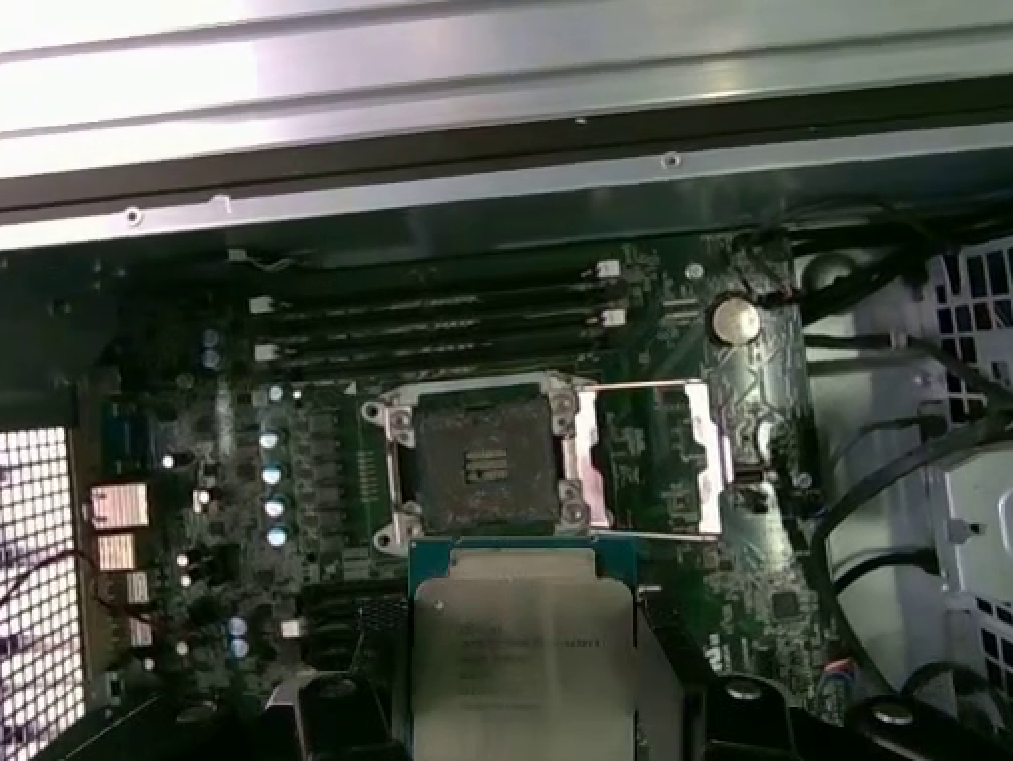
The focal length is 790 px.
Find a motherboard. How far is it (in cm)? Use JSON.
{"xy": [305, 417], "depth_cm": 34.5}
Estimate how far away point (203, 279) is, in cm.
34.0
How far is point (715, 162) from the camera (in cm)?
19.8
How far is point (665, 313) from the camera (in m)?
0.346
